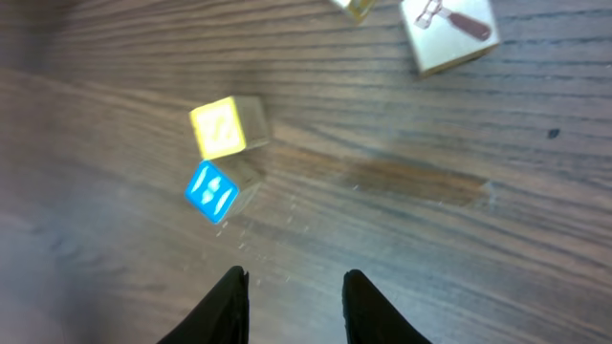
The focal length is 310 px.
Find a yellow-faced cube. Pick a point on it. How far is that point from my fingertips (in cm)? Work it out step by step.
Where the fingertips would meet: at (302, 284), depth ≈ 9.5 cm
Yellow-faced cube: at (228, 120), depth ≈ 17.3 cm
Forward = object depth - fingertip depth = 17.3 - 9.5 = 7.8 cm
Right of the fingertips ≈ -4.2 cm
Down from the fingertips ≈ -6.3 cm
Total distance = √(forward² + right² + down²) = √(7.8² + (-4.2)² + (-6.3)²) = 10.9 cm
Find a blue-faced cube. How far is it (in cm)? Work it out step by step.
Pixel: (224, 185)
Edges: (201, 210), (242, 161)
Size in pixels = √((242 - 201)² + (210 - 161)²) = 64 px
Actual size ≈ 4.1 cm
Distance = focal length × actual size / size in pixels = 310 × 4.1 / 64 = 19.9 cm
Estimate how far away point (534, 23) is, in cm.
13.5
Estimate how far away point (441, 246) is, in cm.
17.1
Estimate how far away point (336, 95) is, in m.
0.18
